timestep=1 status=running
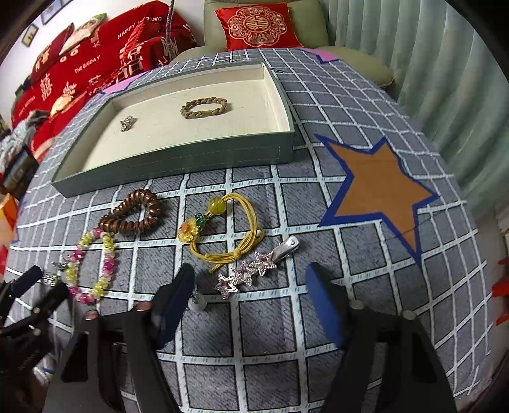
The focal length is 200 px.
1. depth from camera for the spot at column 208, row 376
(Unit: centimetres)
roughly 9.2cm
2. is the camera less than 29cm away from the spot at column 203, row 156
yes
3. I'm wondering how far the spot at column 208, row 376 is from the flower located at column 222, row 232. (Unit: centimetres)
roughly 10.3cm
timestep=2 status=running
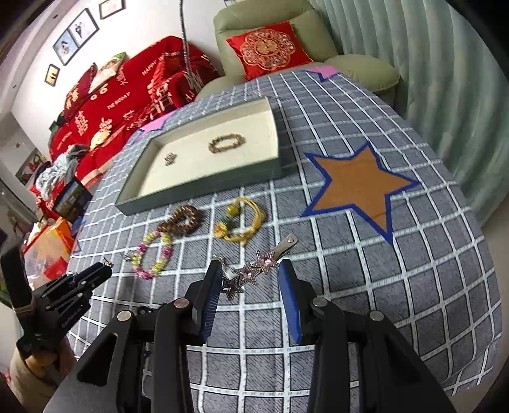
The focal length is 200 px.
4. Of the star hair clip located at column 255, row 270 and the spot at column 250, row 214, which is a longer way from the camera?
the spot at column 250, row 214
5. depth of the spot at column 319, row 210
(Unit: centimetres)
roughly 20.1cm
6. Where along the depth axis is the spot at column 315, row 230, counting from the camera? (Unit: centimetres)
roughly 19.0cm
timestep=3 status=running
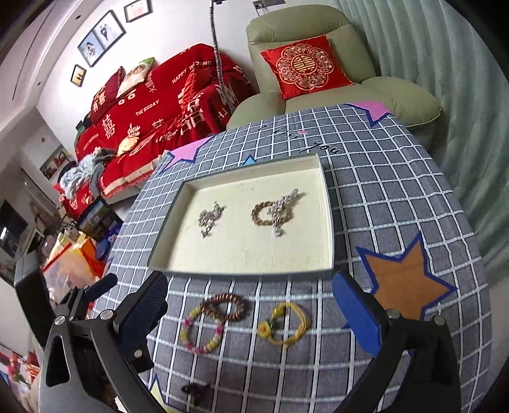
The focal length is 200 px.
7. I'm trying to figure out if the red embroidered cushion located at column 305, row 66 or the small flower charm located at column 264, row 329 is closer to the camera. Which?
the small flower charm
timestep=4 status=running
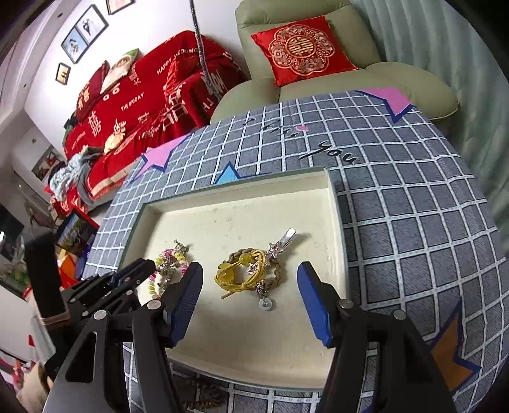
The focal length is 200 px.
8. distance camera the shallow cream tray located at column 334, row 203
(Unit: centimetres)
roughly 17.5cm
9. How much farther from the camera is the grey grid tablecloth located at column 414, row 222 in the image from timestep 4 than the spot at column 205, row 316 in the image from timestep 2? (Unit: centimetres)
8.6cm
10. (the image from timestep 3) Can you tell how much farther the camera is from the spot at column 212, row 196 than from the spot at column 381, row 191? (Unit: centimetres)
roughly 13.7cm
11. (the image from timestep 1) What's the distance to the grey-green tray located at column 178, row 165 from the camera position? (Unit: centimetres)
roughly 15.9cm
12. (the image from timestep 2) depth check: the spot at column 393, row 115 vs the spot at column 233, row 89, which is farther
the spot at column 233, row 89
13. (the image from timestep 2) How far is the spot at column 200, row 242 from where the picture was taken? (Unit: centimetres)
roughly 22.7cm
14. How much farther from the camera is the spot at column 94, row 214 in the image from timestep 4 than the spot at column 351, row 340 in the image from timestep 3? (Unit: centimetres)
137.3cm
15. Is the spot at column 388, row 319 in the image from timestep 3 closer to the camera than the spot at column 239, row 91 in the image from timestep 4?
yes
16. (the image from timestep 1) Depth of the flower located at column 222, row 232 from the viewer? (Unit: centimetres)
roughly 14.1cm
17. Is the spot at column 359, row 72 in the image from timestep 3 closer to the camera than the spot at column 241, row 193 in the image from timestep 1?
no
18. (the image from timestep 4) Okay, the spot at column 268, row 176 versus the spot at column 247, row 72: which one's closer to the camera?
the spot at column 268, row 176
